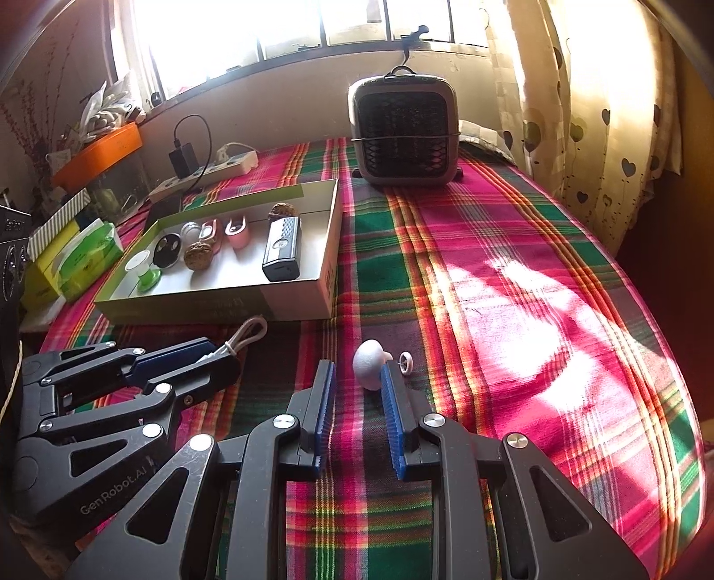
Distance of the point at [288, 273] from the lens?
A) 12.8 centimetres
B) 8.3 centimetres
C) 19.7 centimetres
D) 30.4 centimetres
C) 19.7 centimetres
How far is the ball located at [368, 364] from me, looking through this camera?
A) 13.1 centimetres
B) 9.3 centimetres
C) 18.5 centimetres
A) 13.1 centimetres
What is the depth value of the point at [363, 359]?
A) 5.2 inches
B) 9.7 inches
A) 5.2 inches
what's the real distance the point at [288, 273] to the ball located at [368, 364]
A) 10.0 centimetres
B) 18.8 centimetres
A) 10.0 centimetres
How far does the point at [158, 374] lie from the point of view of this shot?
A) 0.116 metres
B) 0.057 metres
A) 0.116 metres
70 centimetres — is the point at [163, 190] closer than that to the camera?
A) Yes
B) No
A) Yes
